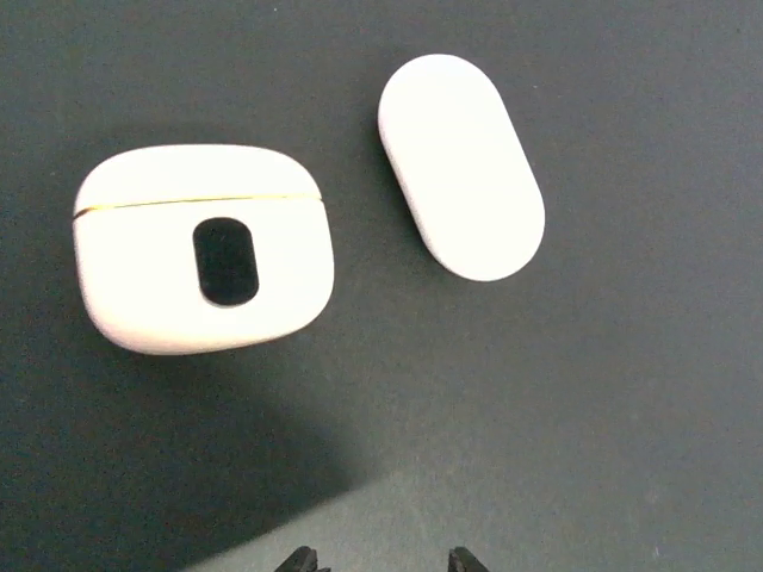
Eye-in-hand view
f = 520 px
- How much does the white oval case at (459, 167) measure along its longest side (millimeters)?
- 65 mm
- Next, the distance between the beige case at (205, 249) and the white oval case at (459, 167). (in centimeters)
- 7.2 cm
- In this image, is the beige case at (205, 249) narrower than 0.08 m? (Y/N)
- Y
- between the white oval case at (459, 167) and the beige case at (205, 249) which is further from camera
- The white oval case
